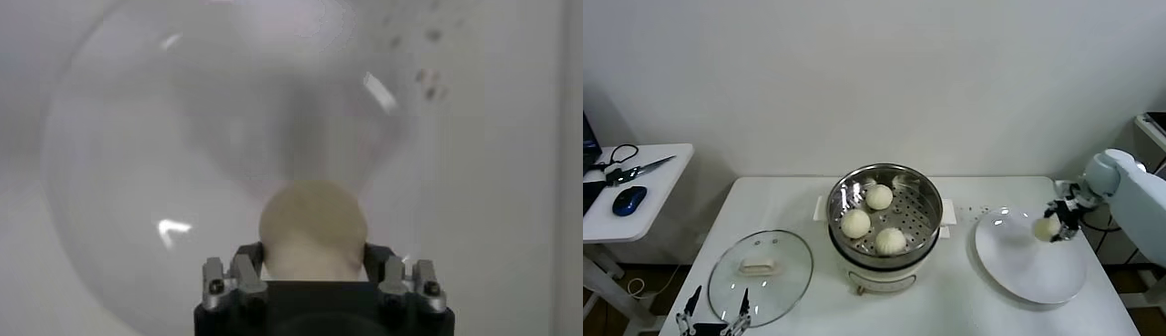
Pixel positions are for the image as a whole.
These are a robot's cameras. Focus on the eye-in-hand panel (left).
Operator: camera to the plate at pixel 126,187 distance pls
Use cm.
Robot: 26.6 centimeters
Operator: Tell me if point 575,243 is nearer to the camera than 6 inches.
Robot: no
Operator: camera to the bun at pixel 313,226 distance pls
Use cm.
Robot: 22.3 centimeters
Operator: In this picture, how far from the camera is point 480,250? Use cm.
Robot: 32.9 centimeters
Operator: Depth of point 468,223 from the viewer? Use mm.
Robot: 325 millimeters
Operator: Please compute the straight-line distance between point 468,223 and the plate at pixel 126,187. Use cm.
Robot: 32.2 centimeters
